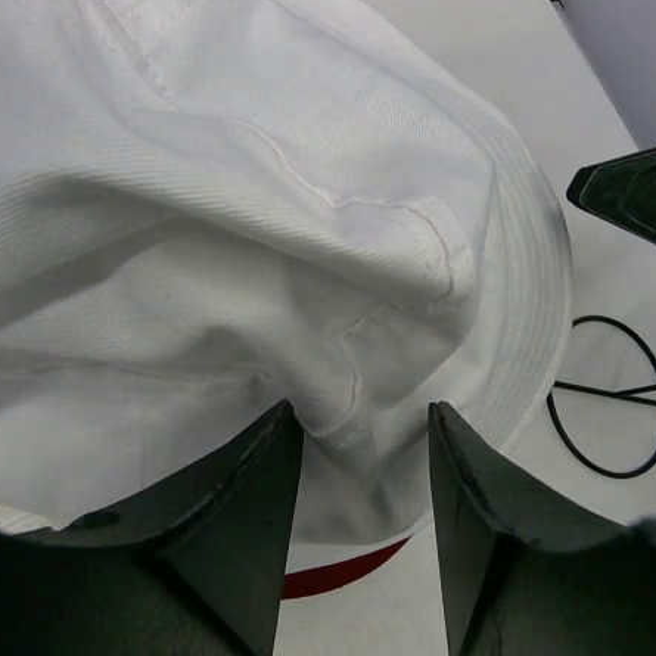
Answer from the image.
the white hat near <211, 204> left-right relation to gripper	left
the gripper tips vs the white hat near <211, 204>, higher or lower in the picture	lower
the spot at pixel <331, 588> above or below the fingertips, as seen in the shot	below
